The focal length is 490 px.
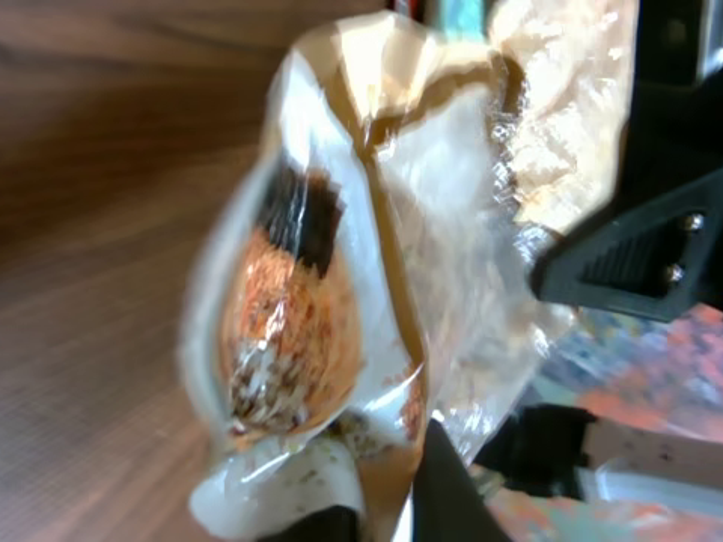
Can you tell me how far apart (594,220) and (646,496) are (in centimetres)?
36.3

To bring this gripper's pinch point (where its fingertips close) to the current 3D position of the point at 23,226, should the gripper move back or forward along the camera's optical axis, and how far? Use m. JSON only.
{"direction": "forward", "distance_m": 0.051}

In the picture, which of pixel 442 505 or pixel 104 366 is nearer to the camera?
pixel 442 505

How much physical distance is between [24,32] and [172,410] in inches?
5.72

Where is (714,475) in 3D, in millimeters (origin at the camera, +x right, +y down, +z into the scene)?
(292, 169, 388)

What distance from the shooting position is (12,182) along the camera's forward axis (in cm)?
14.2

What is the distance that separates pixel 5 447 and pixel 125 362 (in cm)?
4.4

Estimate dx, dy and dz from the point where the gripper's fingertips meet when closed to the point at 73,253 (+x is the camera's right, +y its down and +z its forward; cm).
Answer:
(-9.5, -4.0, 6.5)

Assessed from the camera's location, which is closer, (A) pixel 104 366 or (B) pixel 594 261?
(B) pixel 594 261

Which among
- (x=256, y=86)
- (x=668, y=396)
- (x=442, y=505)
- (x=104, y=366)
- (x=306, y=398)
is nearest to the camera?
(x=442, y=505)

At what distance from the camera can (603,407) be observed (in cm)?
98.9

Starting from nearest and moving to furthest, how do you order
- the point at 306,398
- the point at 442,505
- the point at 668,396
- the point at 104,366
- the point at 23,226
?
the point at 442,505 → the point at 306,398 → the point at 23,226 → the point at 104,366 → the point at 668,396

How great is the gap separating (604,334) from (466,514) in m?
1.084

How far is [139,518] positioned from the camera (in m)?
0.206

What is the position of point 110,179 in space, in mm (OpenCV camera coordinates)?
(-84, -31, 166)

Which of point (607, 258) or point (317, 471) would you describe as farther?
point (607, 258)

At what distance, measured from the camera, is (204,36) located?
18.6cm

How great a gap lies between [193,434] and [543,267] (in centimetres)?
16.9

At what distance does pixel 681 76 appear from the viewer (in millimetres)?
166

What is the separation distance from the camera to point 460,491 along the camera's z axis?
0.066m

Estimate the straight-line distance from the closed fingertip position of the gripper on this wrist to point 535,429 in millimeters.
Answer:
441

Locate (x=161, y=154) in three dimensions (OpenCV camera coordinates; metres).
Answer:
(-0.073, -0.043, 0.181)

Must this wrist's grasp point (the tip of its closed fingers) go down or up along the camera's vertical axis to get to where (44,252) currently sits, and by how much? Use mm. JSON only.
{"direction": "up", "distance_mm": 40}

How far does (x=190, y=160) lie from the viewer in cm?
19.2

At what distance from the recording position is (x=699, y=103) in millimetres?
165

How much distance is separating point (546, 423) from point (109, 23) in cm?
48.2

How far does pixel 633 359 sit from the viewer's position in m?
0.979
